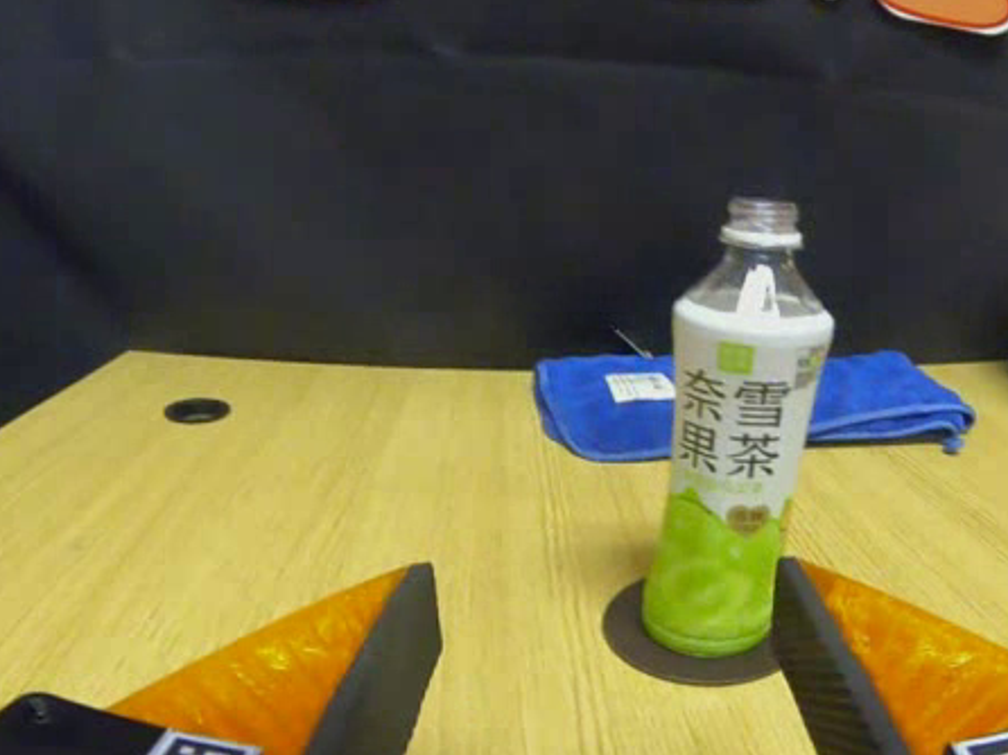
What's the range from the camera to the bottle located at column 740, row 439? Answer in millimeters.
approximately 264 millimeters

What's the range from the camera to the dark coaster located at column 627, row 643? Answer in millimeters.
approximately 319 millimeters

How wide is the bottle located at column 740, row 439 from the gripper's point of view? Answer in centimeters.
approximately 5.4 centimeters

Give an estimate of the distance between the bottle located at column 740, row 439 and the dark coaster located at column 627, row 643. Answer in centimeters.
approximately 15.3 centimeters

